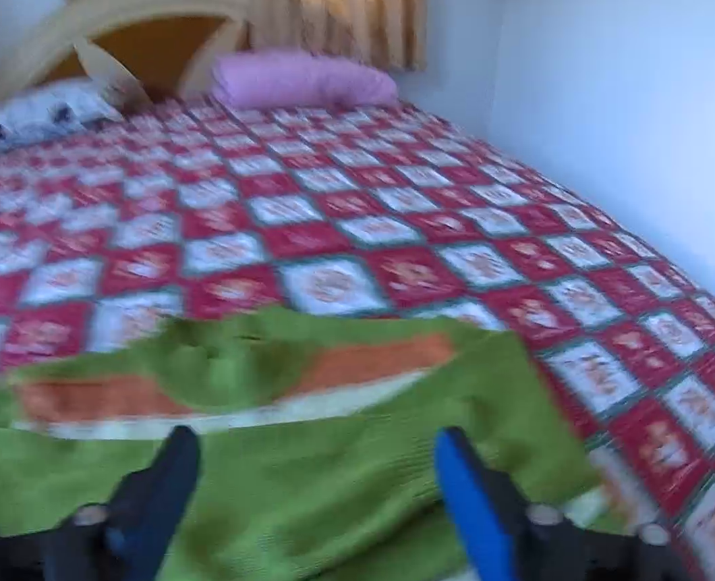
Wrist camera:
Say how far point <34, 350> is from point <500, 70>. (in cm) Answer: 228 cm
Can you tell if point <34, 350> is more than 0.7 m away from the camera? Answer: no
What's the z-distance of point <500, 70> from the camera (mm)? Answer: 1886 mm
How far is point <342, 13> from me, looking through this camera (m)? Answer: 1.42 m
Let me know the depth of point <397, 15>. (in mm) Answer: 1475 mm
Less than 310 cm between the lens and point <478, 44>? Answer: yes
